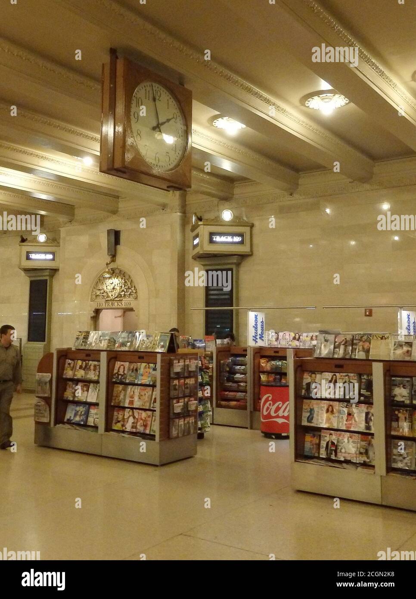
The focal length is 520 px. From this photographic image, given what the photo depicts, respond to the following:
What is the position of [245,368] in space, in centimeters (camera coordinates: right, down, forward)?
(70, 127, 957)

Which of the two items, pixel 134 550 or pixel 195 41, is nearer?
pixel 134 550

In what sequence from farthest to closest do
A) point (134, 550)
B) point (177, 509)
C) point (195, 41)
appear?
point (195, 41), point (177, 509), point (134, 550)

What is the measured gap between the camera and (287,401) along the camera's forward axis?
8.39 metres

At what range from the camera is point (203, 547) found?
3916mm

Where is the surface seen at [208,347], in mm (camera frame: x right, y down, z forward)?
(12, 905, 9664)

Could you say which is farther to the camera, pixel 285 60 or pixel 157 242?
pixel 157 242

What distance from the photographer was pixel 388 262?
984 centimetres

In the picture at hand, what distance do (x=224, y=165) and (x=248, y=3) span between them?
4.90 meters

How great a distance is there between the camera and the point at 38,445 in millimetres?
7500

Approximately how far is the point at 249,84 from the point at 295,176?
4277 mm

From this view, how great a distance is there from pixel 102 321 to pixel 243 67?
920cm

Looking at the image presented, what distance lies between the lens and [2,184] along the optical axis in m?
10.6

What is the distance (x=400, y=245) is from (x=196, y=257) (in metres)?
4.44

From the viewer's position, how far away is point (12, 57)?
5.85m

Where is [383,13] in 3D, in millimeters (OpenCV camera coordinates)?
(1766, -2887, 5219)

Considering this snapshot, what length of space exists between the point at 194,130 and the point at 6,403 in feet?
16.3

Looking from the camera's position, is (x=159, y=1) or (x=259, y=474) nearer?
(x=159, y=1)

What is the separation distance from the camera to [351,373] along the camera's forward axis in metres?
5.36

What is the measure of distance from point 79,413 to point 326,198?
653 cm

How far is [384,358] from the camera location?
207 inches

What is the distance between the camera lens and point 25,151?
9055 millimetres

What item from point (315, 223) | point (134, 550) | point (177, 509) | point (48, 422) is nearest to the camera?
point (134, 550)
